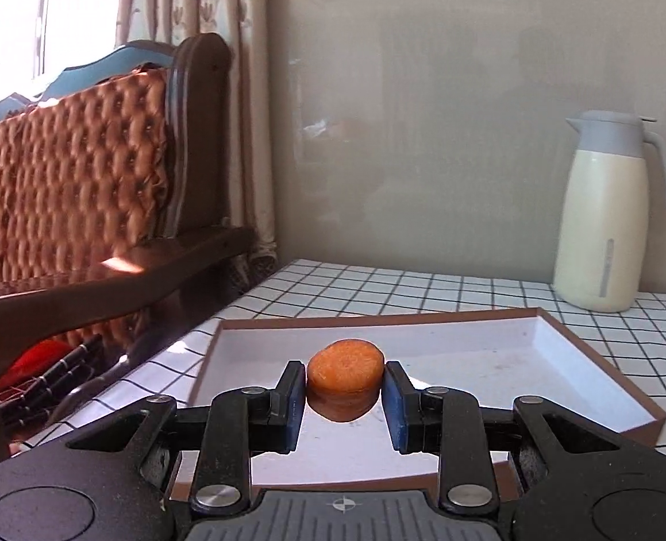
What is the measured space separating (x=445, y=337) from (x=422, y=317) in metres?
0.033

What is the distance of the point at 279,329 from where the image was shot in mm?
404

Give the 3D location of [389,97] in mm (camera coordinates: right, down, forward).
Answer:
(93, -285, 666)

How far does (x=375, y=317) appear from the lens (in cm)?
41.2

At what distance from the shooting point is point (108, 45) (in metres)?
0.778

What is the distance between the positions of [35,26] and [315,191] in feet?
4.056

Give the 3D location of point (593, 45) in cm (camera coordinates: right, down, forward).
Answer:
(41.2, -35.9, 52.2)

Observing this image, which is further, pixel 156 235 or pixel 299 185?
pixel 299 185

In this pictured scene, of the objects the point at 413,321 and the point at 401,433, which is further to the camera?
the point at 413,321

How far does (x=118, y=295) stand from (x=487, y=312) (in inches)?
15.68

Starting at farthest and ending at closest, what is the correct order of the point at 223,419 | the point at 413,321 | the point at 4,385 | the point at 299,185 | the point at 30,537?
the point at 299,185
the point at 4,385
the point at 413,321
the point at 223,419
the point at 30,537

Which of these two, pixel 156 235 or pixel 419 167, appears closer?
pixel 156 235

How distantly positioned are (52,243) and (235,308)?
1.436ft

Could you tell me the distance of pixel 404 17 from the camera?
24.28 inches

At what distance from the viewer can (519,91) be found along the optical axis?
590mm

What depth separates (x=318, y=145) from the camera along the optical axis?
0.729 metres

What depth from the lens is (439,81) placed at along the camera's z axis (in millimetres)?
631

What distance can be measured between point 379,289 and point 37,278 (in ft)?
1.494

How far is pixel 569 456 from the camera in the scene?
67 mm

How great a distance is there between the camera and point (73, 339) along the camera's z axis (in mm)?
630

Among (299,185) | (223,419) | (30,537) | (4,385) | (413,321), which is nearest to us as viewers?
(30,537)

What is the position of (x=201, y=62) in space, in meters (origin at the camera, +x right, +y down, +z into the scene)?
(-0.212, -0.334, 0.610)

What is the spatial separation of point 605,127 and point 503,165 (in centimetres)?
19.5
